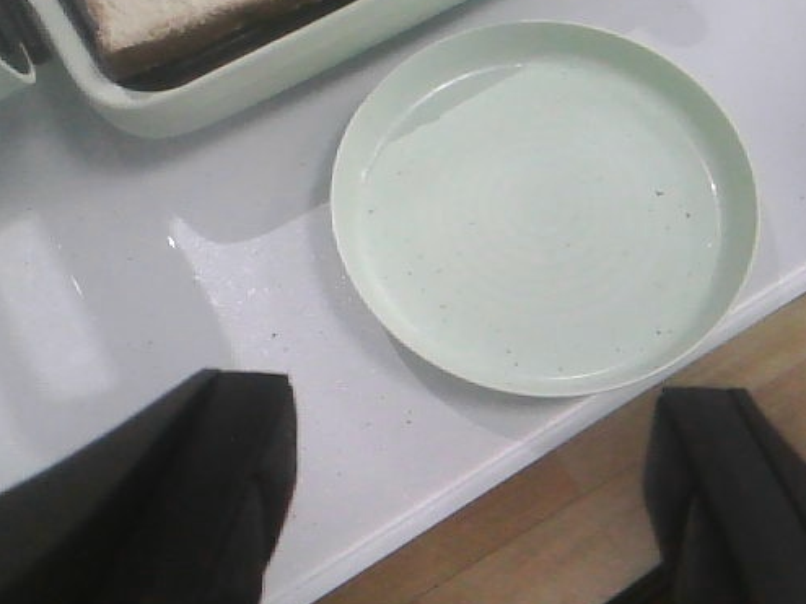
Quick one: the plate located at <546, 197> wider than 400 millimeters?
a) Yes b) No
b

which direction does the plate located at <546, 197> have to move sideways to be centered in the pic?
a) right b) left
b

